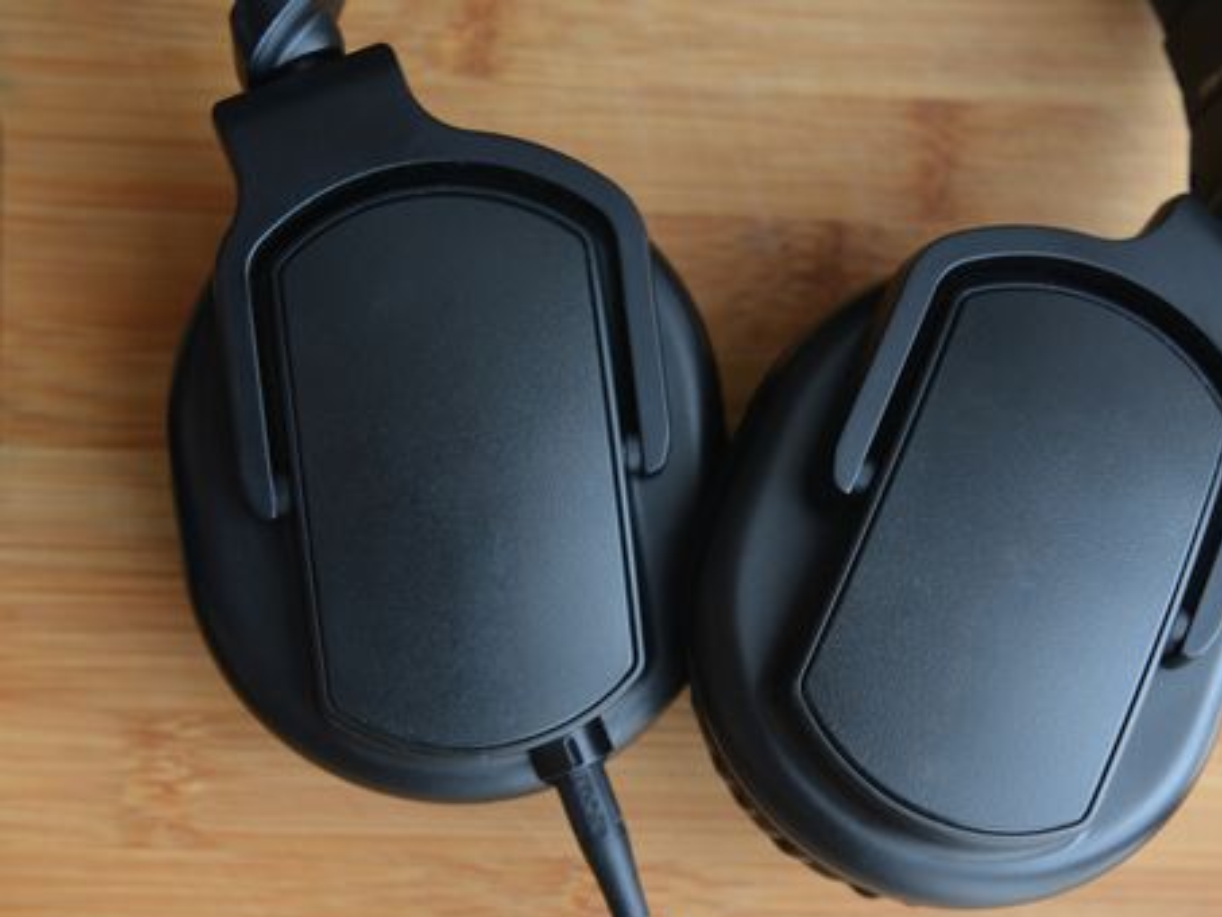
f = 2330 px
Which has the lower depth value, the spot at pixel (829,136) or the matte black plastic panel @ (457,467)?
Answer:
That's the matte black plastic panel @ (457,467).
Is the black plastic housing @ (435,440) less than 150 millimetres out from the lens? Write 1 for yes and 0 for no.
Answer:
0
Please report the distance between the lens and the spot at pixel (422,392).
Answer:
35.4 centimetres from the camera.
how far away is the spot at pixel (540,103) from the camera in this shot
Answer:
I'd say 40.5 centimetres.
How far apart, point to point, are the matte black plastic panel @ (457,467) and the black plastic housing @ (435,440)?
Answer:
roughly 0.5 centimetres
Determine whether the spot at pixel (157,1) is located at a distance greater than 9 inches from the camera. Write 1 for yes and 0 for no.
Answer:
1
